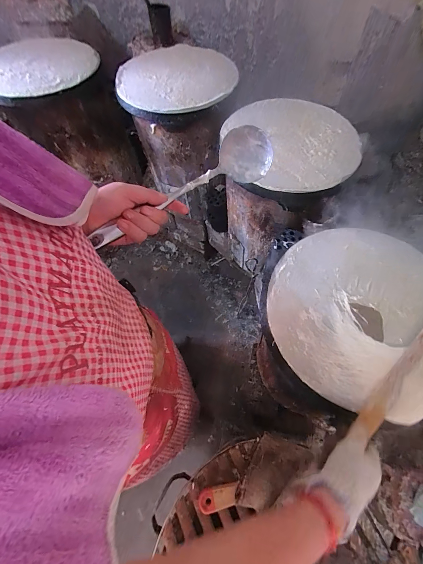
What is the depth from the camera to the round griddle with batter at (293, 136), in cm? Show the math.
Edge pixels: (219, 143), (360, 143)
Actual span parallel to the image plane ≈ 37.9 cm
Span in pixels = 360 - 219 = 141 px
Focal length ≈ 260 px
Depth = focal length × actual span / span in pixels = 260 × 37.9 / 141 = 69.9 cm
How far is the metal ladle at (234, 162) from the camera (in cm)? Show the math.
Edge pixels: (95, 249), (259, 128)
Actual span parallel to the image plane ≈ 32.9 cm
Span in pixels = √((259 - 95)² + (249 - 128)²) = 204 px
Depth = focal length × actual span / span in pixels = 260 × 32.9 / 204 = 41.9 cm
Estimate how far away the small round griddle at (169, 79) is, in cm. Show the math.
Edge pixels: (115, 93), (237, 68)
Actual span parallel to the image plane ≈ 40.1 cm
Span in pixels = √((237 - 115)² + (93 - 68)²) = 125 px
Depth = focal length × actual span / span in pixels = 260 × 40.1 / 125 = 83.4 cm
